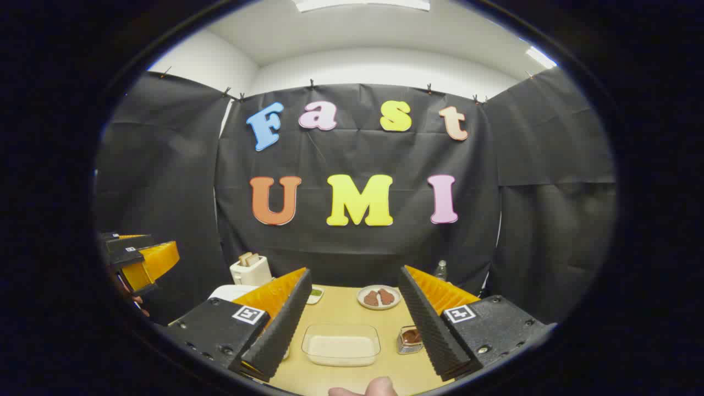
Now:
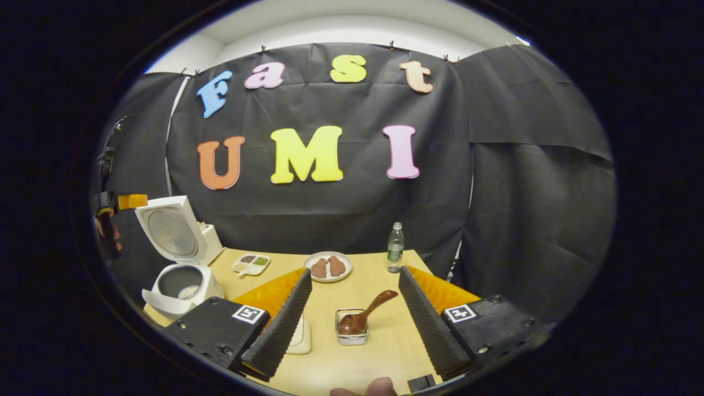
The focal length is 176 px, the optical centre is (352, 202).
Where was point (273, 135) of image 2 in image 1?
[329, 180]
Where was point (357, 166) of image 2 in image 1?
[405, 213]
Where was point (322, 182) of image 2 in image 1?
[374, 226]
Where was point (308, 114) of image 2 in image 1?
[362, 161]
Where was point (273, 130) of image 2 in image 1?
[329, 174]
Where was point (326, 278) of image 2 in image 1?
[378, 306]
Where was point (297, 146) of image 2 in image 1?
[353, 193]
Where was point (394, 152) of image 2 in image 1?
[437, 200]
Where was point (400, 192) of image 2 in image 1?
[440, 234]
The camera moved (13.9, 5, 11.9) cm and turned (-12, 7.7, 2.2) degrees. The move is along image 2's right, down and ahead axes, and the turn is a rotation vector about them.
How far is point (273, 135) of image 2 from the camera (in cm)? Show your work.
Match in image 1: (329, 180)
Lens distortion: too large to triangulate
Depth by eye ≈ 74.9 cm
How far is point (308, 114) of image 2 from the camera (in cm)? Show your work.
Match in image 1: (362, 161)
Lens distortion: too large to triangulate
Depth by eye ≈ 75.5 cm
